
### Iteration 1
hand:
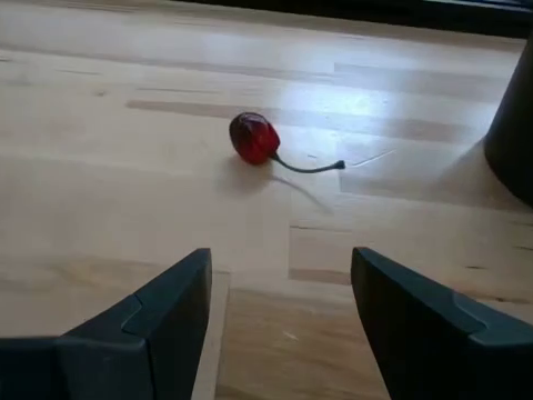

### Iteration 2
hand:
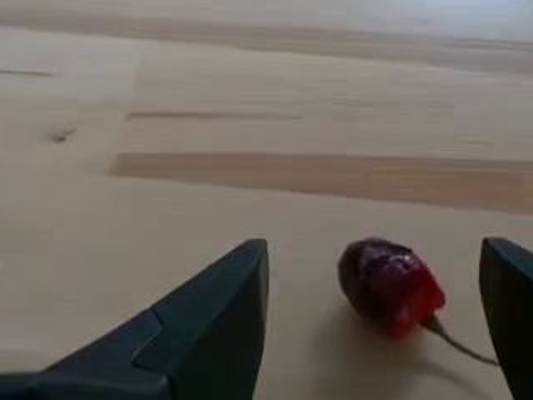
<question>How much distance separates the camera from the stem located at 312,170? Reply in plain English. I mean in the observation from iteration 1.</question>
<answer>The stem located at 312,170 sits about 17.4 cm away.</answer>
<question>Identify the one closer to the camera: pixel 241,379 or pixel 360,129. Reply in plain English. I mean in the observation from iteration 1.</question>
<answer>Going with pixel 241,379.</answer>
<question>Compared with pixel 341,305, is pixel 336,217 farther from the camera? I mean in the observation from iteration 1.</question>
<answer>Yes.</answer>
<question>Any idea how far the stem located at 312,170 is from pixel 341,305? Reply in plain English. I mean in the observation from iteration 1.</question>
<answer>roughly 6.8 cm</answer>
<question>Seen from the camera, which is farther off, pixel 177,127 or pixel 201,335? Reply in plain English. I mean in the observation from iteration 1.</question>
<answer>Pixel 177,127 is further away.</answer>
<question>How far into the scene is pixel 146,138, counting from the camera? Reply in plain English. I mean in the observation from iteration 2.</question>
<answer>Around 15.0 cm.</answer>
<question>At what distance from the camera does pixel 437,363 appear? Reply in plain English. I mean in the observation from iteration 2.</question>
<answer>It's 12.4 cm away.</answer>
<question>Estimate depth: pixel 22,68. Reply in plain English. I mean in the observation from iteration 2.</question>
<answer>Looks like 16.1 cm.</answer>
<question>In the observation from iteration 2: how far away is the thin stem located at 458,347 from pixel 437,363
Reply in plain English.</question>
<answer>Best guess: 0.6 cm.</answer>
